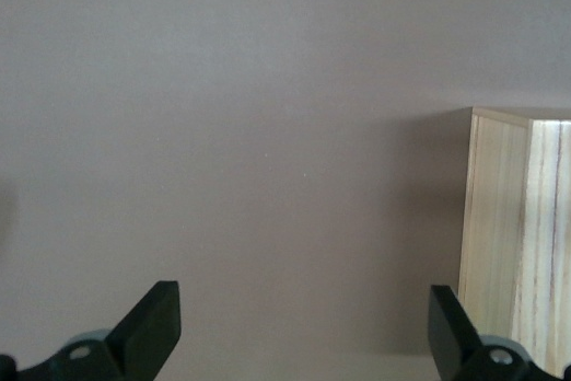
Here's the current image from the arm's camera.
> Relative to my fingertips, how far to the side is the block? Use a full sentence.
For the fingers to line up with the block, the hand should shift 262mm to the right.
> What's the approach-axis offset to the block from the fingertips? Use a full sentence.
The gripper's remaining advance to be level with the block is 274mm.
